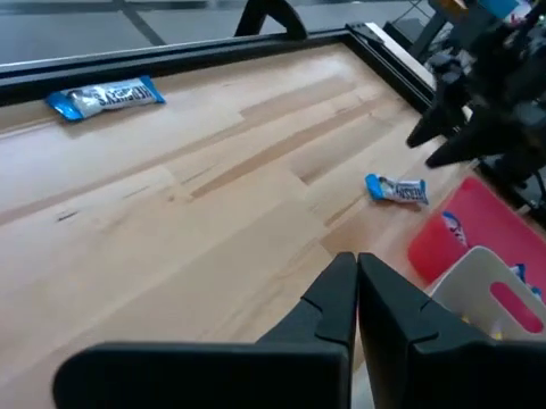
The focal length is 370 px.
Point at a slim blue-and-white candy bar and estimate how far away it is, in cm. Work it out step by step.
Position in the image: (79, 102)
Edges: (54, 108), (156, 90)
Apparent size = √((156 − 54)² + (108 − 90)²) = 104 px
True size ≈ 8.9 cm
Depth = focal length × true size / apparent size = 370 × 8.9 / 104 = 31.7 cm
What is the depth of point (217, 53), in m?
0.42
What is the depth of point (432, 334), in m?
0.06
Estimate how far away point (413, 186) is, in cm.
46.2
